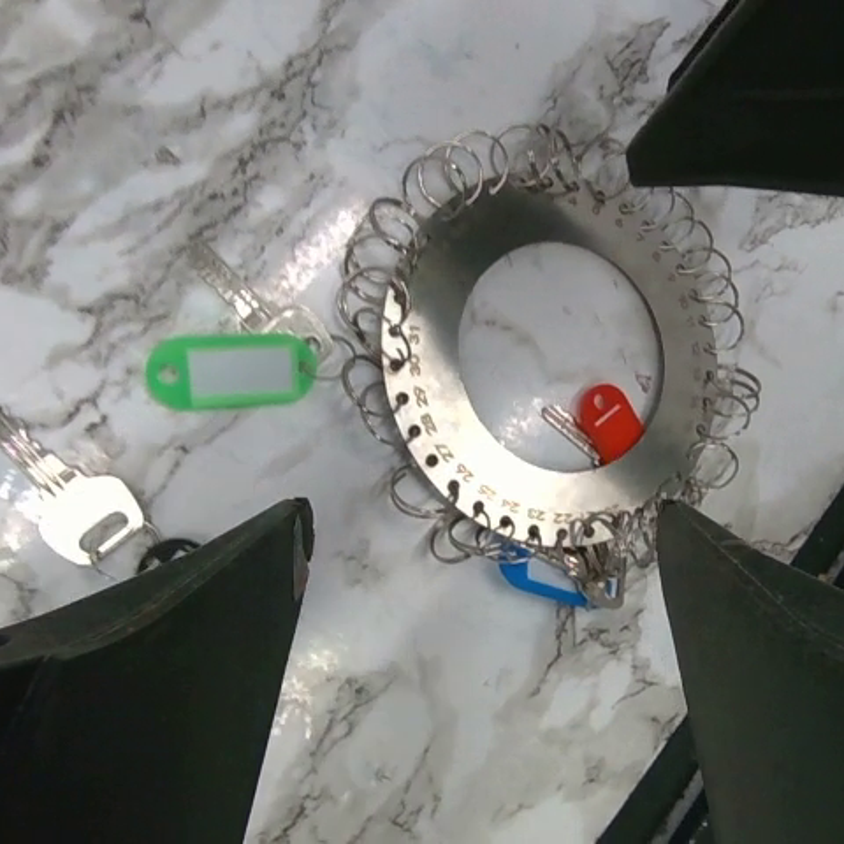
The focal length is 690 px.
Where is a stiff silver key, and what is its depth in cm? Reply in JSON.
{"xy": [90, 514], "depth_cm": 19.6}
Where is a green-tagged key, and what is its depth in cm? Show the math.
Location: (199, 370)
Edge pixels: (146, 375), (316, 366)
Apparent size = √((316 − 146)² + (375 − 366)²) = 170 px
Real size ≈ 4.9 cm
Depth = focal length × real size ÷ apparent size = 690 × 4.9 ÷ 170 = 19.9 cm
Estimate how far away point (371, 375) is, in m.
0.232
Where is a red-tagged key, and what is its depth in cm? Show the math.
Location: (609, 422)
Edge pixels: (589, 390), (626, 450)
Apparent size = √((626 − 589)² + (450 − 390)²) = 70 px
Real size ≈ 2.7 cm
Depth = focal length × real size ÷ apparent size = 690 × 2.7 ÷ 70 = 26.6 cm
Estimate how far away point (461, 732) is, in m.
0.239
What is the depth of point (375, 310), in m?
0.232
